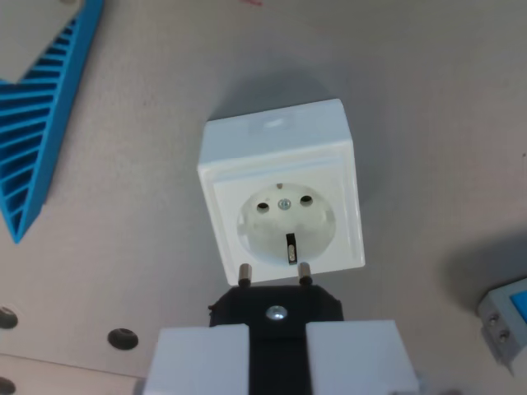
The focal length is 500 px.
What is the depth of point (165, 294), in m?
0.282
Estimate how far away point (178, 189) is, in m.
0.248
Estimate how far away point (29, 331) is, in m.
0.296
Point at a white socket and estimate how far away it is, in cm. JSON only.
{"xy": [277, 168], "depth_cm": 19.0}
